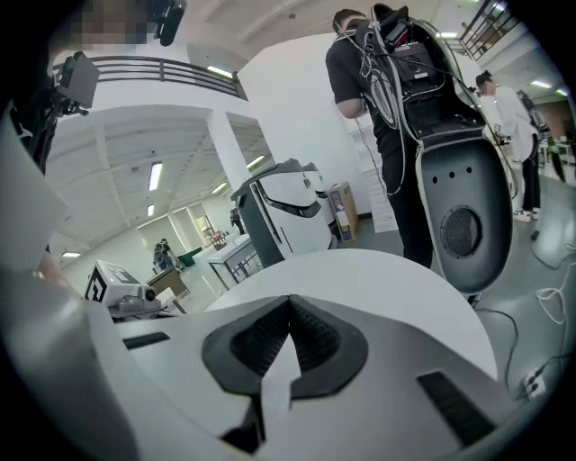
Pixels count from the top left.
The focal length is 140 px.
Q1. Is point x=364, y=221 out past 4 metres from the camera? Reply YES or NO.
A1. NO

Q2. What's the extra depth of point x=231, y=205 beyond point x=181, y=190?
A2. About 1.48 metres further away.

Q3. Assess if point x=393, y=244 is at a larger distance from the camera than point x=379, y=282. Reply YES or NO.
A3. YES

